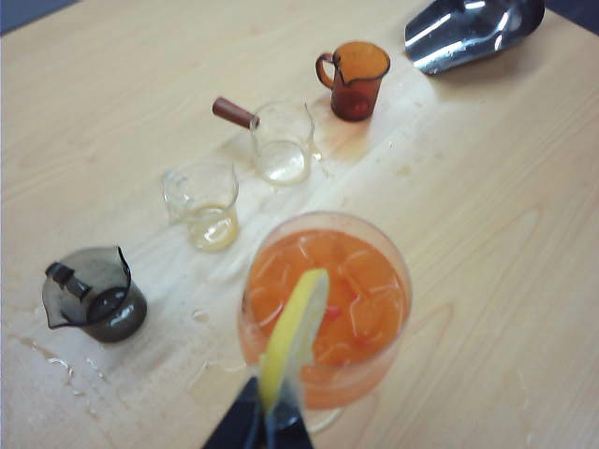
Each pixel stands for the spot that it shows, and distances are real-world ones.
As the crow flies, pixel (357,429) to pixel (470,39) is 19 in.
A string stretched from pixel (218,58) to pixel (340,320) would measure 17 in.
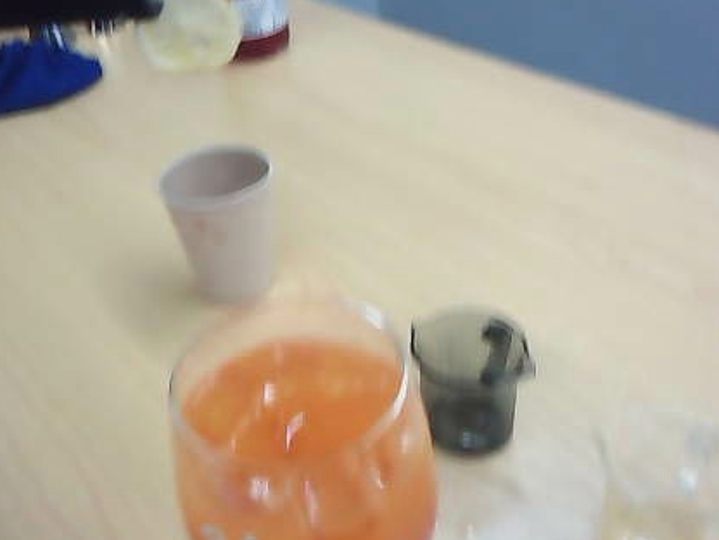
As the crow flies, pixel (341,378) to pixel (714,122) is 68 in.
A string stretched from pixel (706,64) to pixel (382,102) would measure 46 in.
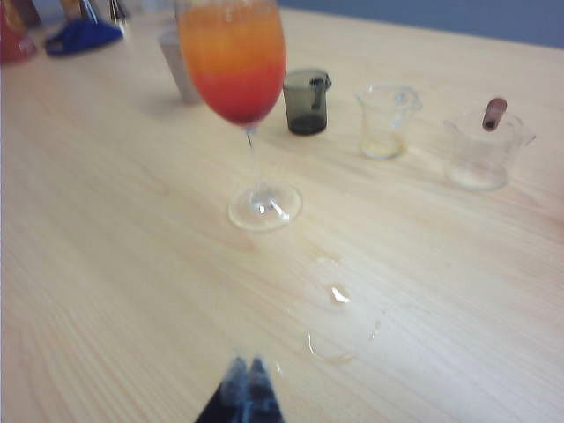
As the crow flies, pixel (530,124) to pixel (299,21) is 22 in.
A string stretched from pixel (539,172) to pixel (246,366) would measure 13 in.
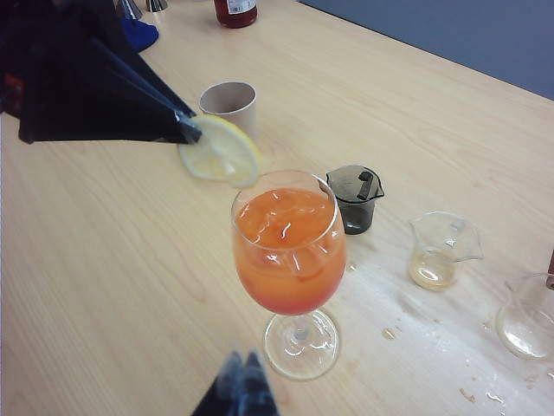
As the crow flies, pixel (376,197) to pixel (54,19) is 13 in.
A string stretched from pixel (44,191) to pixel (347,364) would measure 19 in.
